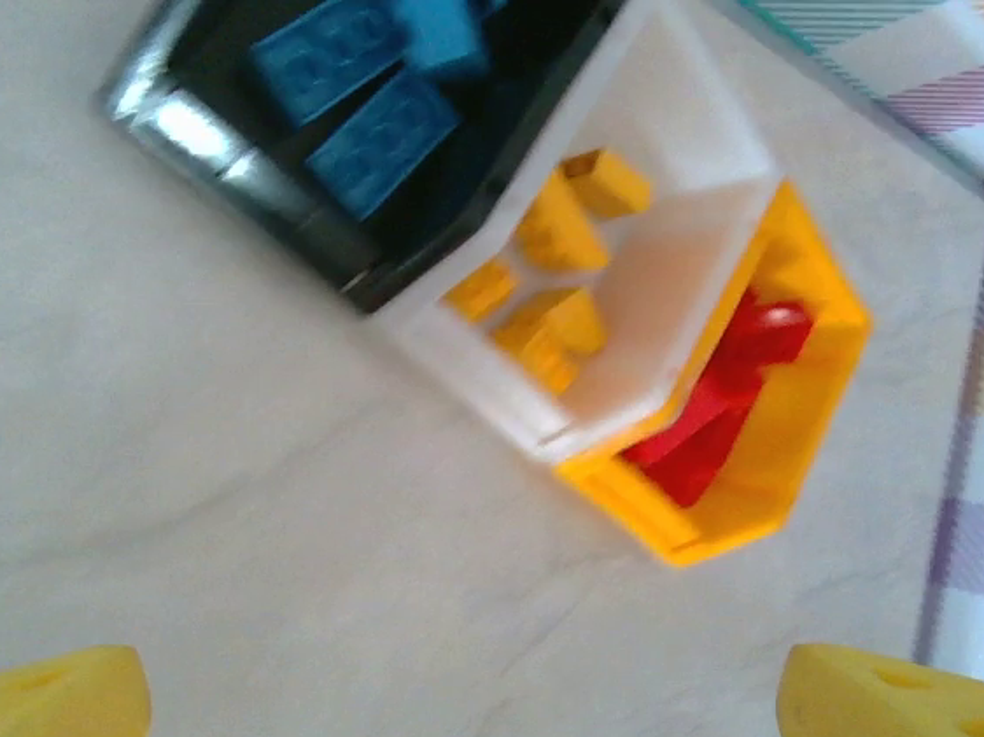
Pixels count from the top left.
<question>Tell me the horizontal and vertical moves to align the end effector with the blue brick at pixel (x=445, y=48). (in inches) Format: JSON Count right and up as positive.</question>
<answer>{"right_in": -0.2, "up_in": 3.4}</answer>
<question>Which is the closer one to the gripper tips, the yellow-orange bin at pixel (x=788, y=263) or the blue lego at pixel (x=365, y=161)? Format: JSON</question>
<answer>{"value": "blue lego"}</answer>
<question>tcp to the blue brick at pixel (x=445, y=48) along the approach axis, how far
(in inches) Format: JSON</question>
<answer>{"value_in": 9.0}</answer>
